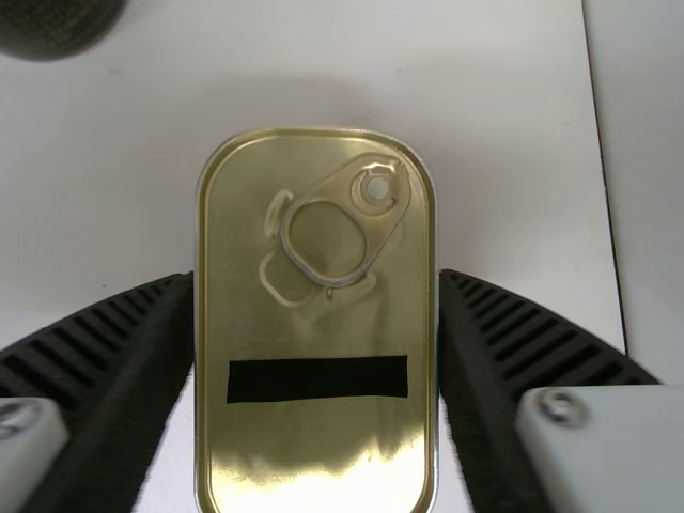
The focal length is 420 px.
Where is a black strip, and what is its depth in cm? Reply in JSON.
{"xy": [307, 378], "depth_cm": 9.2}
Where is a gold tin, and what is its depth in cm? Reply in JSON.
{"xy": [316, 273], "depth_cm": 9.3}
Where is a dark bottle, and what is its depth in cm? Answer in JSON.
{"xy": [39, 29], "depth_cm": 11.6}
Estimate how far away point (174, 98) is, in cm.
13.7
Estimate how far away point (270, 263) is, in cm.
9.3
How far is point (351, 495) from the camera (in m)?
0.092
